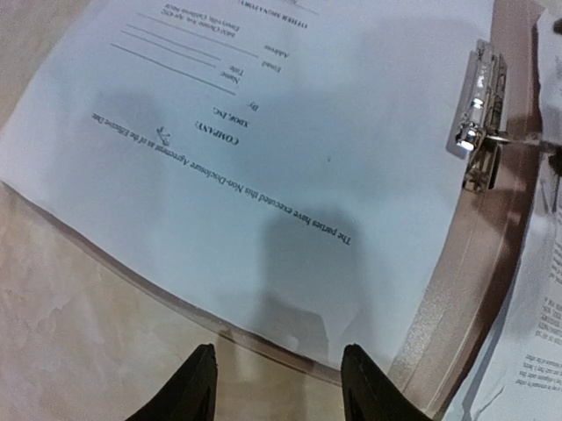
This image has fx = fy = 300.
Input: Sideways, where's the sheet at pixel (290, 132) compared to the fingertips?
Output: right 0.004 m
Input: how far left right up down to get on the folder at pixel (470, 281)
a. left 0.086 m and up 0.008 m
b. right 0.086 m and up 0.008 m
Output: b. right 0.086 m and up 0.008 m
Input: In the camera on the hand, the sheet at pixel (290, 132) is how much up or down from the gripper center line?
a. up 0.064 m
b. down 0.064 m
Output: a. up 0.064 m
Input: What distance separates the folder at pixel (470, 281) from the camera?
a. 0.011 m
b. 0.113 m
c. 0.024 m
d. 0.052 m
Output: b. 0.113 m
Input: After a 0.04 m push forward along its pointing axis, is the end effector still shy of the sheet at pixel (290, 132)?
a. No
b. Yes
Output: b. Yes
